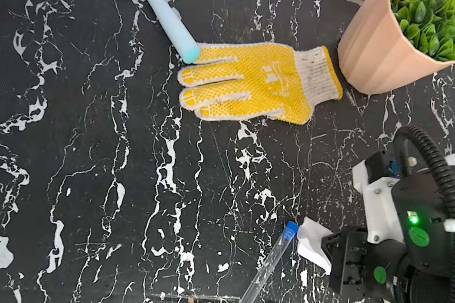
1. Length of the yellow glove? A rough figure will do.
23 centimeters
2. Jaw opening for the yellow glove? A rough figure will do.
10 centimeters
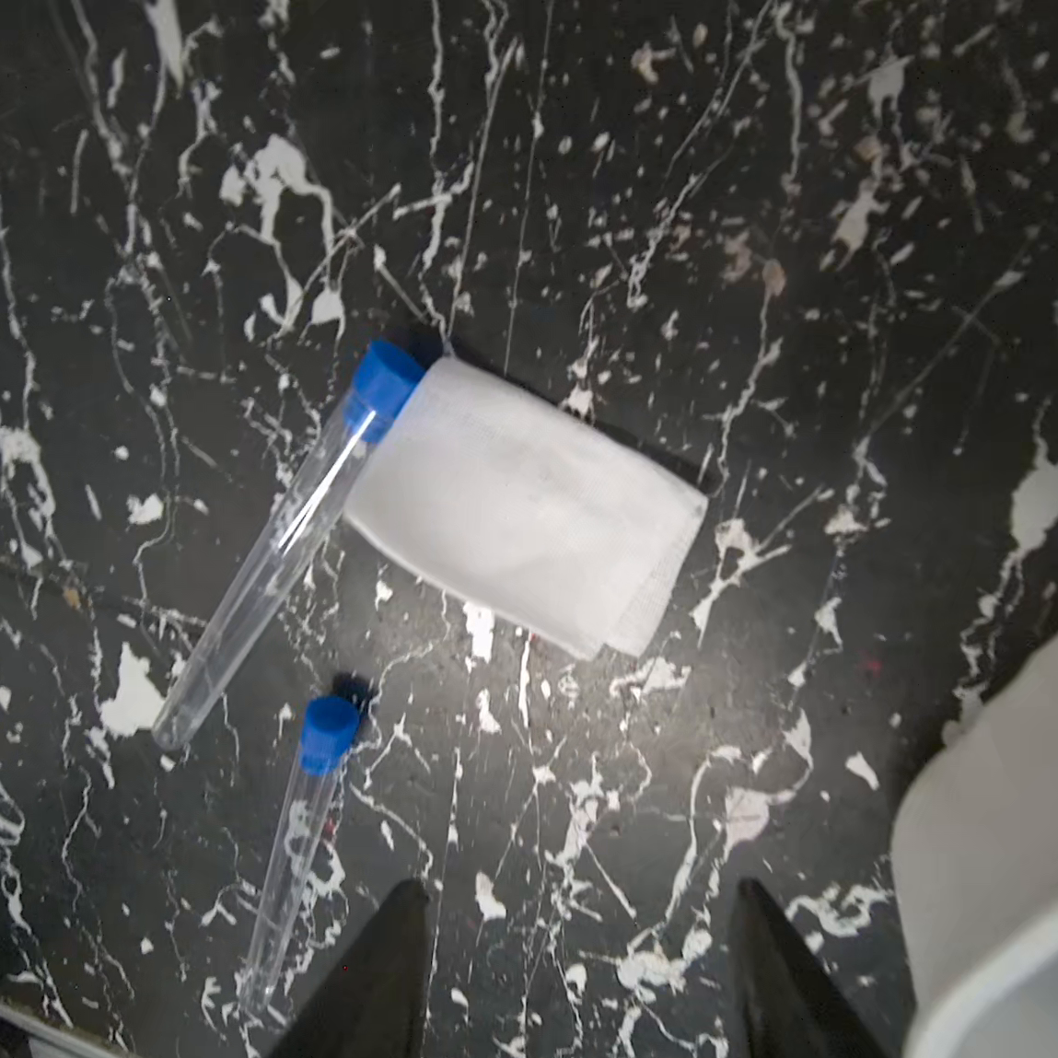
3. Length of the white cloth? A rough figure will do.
8 centimeters
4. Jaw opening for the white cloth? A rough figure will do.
5 centimeters
